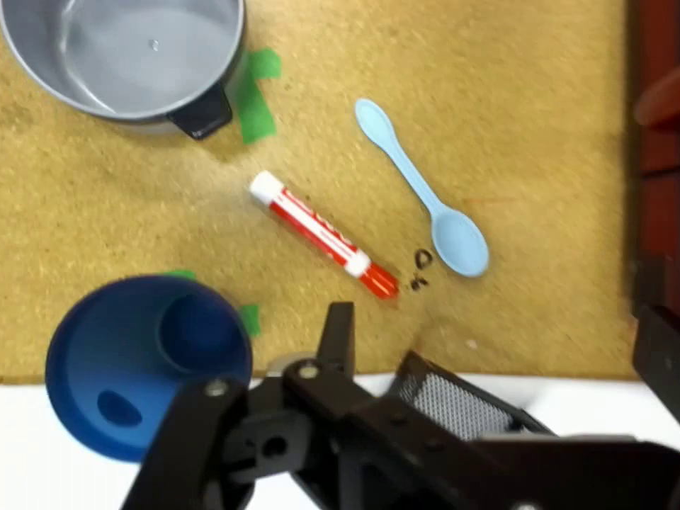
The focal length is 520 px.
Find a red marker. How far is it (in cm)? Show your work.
Position in the image: (324, 237)
Opposite edges: (254, 177), (395, 296)
Span in the image = √((395 - 254)² + (296 - 177)²) = 185 px
Actual span ≈ 12.4 cm
Distance = focal length × actual span / span in the image = 520 × 12.4 / 185 = 34.9 cm
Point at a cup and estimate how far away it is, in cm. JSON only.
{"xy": [150, 354], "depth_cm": 32.2}
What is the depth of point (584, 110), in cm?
39.1
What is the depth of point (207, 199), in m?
0.344
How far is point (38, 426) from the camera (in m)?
0.328
